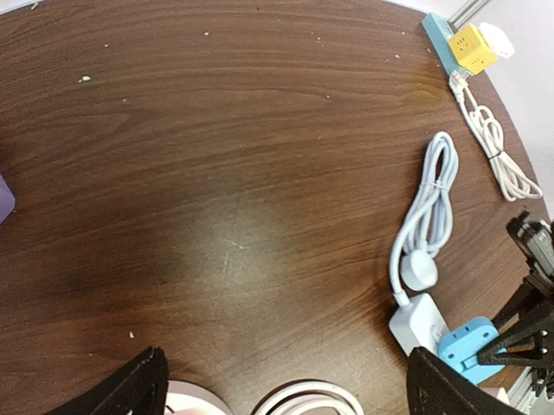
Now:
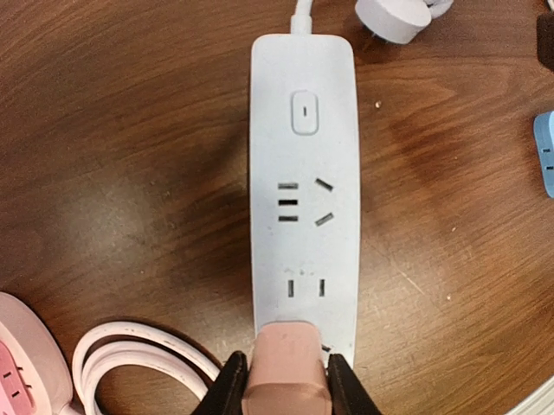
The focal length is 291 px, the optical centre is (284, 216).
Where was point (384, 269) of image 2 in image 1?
hidden
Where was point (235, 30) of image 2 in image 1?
[357, 204]
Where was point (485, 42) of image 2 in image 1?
[459, 203]
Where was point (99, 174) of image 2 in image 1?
[286, 287]
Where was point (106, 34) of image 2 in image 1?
[278, 186]
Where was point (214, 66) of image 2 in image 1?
[349, 226]
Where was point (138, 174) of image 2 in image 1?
[313, 288]
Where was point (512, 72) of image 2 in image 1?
[471, 217]
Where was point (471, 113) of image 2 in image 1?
[454, 246]
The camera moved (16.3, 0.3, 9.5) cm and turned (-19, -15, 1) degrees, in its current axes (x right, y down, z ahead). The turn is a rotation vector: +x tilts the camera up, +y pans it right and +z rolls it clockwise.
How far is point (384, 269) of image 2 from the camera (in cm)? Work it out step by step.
Same point in image 1: hidden, so can't triangulate
Depth by eye ≈ 14.8 cm
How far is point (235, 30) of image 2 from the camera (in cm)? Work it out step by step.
Same point in image 1: (357, 204)
Lens distortion: too large to triangulate
Depth by eye ≈ 13.4 cm
